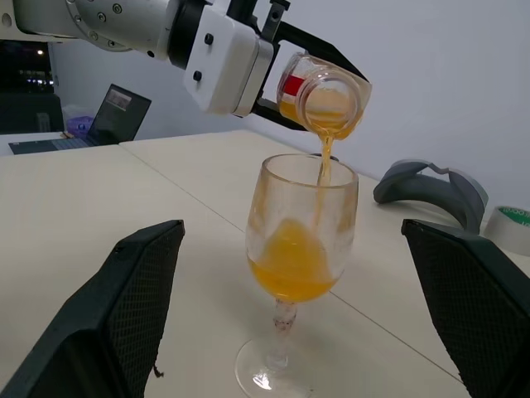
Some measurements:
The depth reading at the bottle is 183 mm.
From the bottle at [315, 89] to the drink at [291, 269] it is 107 mm.
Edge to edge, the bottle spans 53 mm.
